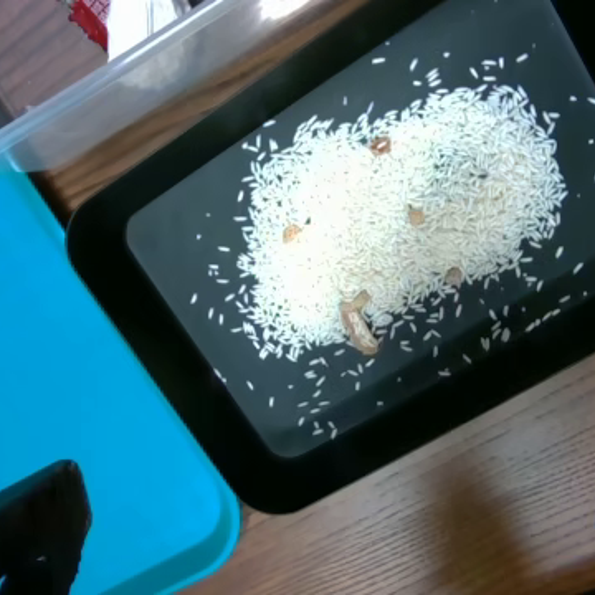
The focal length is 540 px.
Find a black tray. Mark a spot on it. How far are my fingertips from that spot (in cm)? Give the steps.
Where the fingertips would meet: pixel (339, 492), depth: about 9.5 cm
Black tray: pixel (141, 258), depth: about 29.7 cm
Forward = object depth - fingertip depth = 29.7 - 9.5 = 20.2 cm
Right of the fingertips: about -11.0 cm
Down from the fingertips: about -5.5 cm
Total distance = sqrt(forward^2 + right^2 + down^2) = sqrt(20.2^2 + (-11.0)^2 + (-5.5)^2) = 23.6 cm
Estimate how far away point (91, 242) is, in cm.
27.1
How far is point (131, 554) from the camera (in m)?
0.338
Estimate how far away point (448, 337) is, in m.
0.295
